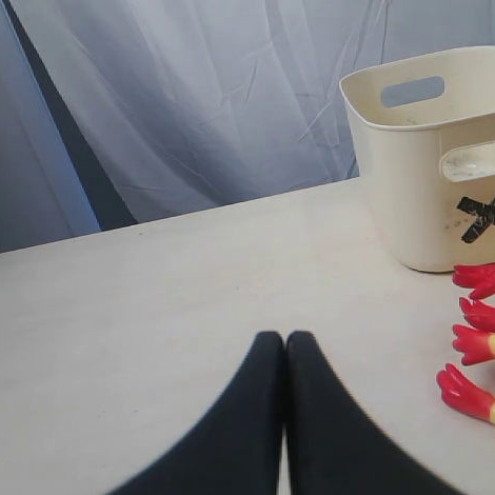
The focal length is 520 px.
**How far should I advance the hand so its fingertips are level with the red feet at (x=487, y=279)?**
192 millimeters forward.

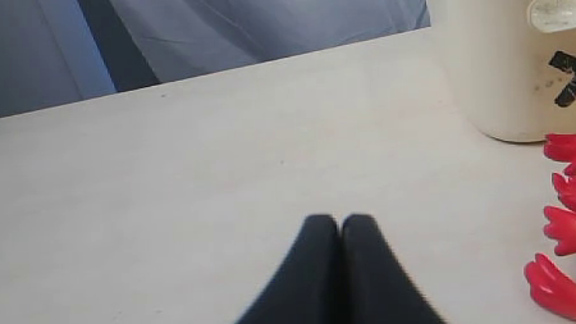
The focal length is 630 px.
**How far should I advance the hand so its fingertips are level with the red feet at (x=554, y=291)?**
165 millimeters forward.

